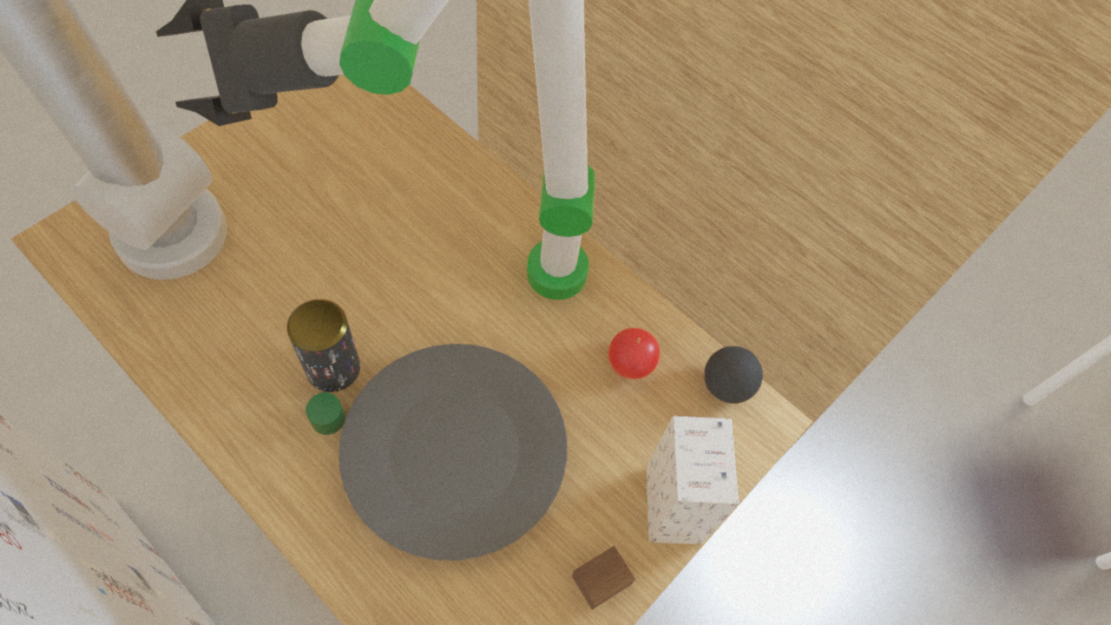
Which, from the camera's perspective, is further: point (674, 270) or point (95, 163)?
point (674, 270)

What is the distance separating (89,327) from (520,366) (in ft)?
1.764

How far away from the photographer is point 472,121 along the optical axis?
226.0cm

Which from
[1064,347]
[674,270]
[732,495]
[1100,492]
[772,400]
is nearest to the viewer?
[732,495]

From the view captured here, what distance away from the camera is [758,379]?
3.308 ft

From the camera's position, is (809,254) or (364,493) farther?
(809,254)

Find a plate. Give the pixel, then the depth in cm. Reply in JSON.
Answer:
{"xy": [453, 451], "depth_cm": 99.3}

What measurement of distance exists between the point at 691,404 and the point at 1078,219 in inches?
69.31

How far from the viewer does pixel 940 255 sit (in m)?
1.105

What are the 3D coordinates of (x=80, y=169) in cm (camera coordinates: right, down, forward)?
(-118.8, -35.7, 209.1)

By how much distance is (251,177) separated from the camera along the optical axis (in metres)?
1.167

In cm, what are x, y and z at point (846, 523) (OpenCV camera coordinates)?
(62.6, 45.2, 179.7)

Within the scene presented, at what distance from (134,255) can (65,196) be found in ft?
4.000

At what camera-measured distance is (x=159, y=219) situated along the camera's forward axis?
0.989 meters

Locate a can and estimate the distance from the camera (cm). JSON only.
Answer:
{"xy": [324, 345], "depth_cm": 91.9}

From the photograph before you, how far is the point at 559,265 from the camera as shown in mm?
1060

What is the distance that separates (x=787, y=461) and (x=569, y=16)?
1373 mm

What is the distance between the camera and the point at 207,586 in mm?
1641

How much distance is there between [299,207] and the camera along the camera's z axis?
3.770ft
